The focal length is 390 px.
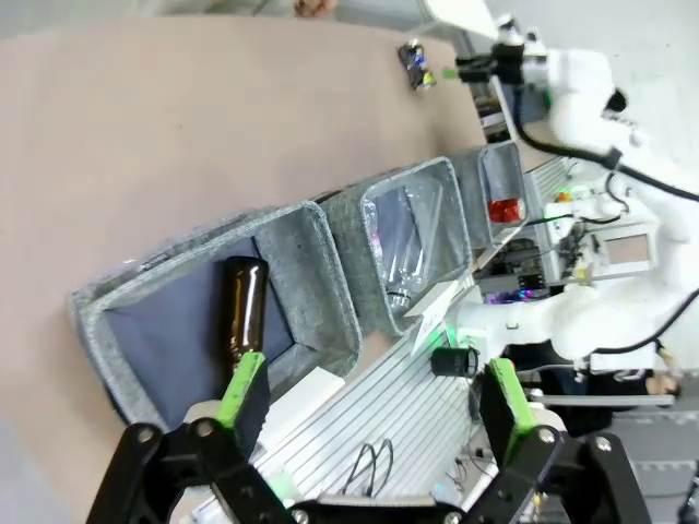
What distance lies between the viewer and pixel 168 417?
0.372m

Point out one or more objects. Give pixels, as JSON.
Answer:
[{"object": "CAN basket", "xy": [488, 176]}]

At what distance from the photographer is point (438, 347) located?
0.825 m

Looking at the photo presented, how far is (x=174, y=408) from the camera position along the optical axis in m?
0.380

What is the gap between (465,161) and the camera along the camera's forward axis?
72.1cm

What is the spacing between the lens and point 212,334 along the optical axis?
17.01 inches

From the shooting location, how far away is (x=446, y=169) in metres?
0.628
